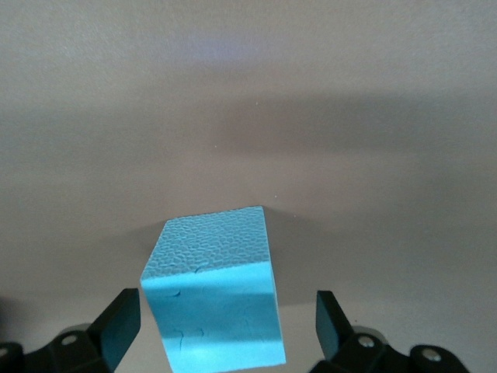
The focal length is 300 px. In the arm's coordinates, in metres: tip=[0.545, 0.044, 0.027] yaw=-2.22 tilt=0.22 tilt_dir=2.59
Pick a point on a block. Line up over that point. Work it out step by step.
Block: pixel (213, 299)
Going straight down, the gripper lands at: (230, 297)
Offset right in the picture ≈ -0.006 m
Offset up in the picture ≈ 0.019 m
Picture right, in the arm's axes = (cos(yaw), sin(yaw)) = (cos(-2.22), sin(-2.22)) = (-0.605, -0.797)
Picture up, in the arm's axes = (-sin(yaw), cos(yaw)) = (0.797, -0.605)
Move = offset right × picture right + offset up × picture up = -0.006 × (-0.605, -0.797) + 0.019 × (0.797, -0.605) = (0.019, -0.007) m
Goal = tip + move = (0.545, 0.044) + (0.019, -0.007) = (0.564, 0.037) m
Distance to move = √(0.019² + (-0.007)²) = 0.02025 m
Already lined up (within 0.02 m)? 0.02025 ≥ 0.02, so no
